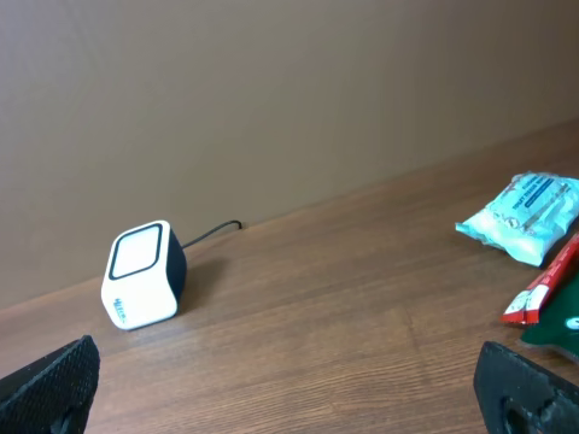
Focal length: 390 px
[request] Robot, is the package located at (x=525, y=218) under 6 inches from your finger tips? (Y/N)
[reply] N
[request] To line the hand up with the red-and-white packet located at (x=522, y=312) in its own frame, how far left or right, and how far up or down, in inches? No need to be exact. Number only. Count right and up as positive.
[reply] [+7, -5]
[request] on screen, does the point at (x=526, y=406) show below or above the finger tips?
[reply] below
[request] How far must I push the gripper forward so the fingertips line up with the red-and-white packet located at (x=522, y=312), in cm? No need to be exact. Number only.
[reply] 16
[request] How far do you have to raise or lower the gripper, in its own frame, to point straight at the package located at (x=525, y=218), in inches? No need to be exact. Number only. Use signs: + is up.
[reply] -3
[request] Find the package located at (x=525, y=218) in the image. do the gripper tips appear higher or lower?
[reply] lower
